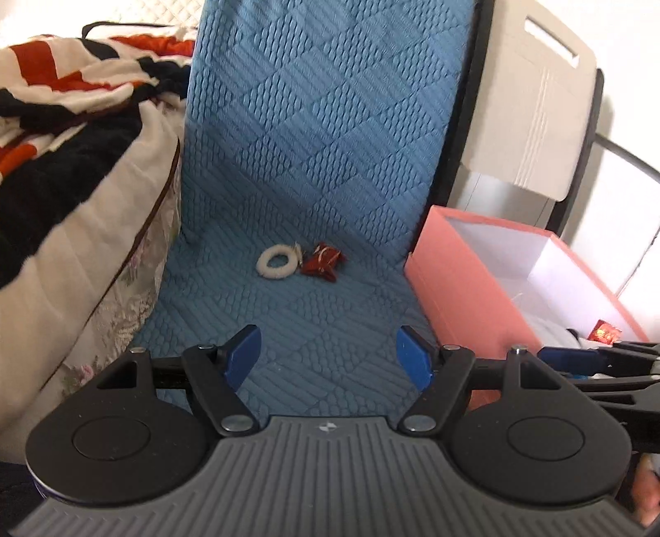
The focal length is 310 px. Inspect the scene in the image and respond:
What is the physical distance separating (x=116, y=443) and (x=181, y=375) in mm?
43

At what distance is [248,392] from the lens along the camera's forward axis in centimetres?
28.9

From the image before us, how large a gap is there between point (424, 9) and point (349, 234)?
34.1cm

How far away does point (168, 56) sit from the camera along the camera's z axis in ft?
1.95

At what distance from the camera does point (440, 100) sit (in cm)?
36.0

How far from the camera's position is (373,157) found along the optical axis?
39.3 centimetres

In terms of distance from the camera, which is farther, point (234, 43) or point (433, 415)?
point (234, 43)

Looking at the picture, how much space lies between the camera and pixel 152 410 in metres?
0.06

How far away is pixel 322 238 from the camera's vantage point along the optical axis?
16.87 inches

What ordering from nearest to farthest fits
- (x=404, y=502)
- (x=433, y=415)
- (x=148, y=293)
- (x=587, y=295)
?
1. (x=404, y=502)
2. (x=433, y=415)
3. (x=148, y=293)
4. (x=587, y=295)

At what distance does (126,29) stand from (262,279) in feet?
3.81

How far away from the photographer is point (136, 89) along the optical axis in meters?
0.35

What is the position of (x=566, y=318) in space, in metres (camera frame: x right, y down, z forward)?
(0.426, 0.104, 0.438)

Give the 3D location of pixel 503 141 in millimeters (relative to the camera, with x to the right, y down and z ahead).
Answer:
(265, -181, 401)

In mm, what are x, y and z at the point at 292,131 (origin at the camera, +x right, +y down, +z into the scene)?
(-47, -160, 365)

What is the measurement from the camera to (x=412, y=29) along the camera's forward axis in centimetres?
31.7

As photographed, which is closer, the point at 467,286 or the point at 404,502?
the point at 404,502

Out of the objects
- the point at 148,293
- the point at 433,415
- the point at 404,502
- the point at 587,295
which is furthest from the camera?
the point at 587,295

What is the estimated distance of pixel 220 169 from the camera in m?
0.37

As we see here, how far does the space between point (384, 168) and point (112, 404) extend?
0.40 metres

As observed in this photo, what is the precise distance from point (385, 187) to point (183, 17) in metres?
1.16

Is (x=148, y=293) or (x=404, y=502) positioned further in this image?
(x=148, y=293)

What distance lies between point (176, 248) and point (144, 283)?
0.389 ft
